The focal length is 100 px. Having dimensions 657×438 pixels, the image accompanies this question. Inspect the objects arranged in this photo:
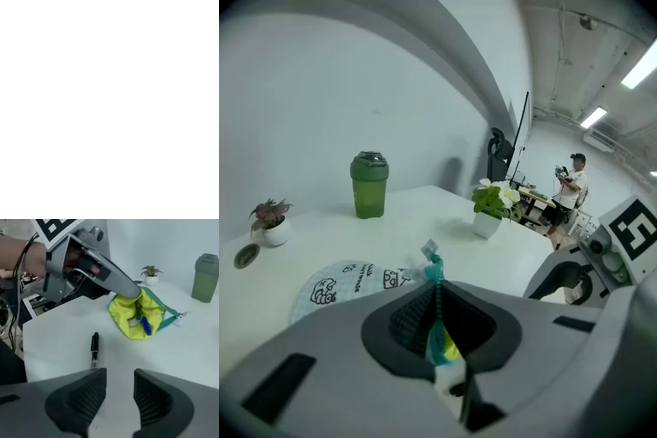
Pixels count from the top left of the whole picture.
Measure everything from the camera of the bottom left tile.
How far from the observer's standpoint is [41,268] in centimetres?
13.9

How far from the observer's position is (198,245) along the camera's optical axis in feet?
0.868

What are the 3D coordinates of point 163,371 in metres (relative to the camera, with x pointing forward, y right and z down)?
(0.135, 0.079, 0.066)

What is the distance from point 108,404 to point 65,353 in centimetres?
12.0

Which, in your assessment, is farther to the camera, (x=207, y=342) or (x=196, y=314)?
(x=196, y=314)

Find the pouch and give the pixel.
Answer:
[167,313]

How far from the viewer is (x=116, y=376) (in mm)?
145

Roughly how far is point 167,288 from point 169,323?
0.847 feet

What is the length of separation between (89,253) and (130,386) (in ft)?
0.587

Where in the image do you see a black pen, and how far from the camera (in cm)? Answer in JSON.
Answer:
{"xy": [95, 349], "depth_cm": 17.7}

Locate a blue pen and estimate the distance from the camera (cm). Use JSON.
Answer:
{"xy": [146, 326], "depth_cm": 18.1}

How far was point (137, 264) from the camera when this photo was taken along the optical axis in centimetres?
58.7

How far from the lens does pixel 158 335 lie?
0.188 m

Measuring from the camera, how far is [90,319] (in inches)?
10.42

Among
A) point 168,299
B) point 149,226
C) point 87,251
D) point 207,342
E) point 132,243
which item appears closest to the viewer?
point 87,251

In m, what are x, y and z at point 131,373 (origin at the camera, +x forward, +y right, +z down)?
(0.144, 0.032, 0.068)

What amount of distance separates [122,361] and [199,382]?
12.2 centimetres

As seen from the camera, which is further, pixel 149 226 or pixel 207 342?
pixel 149 226

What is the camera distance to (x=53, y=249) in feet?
0.312

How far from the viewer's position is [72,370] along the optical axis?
162 millimetres
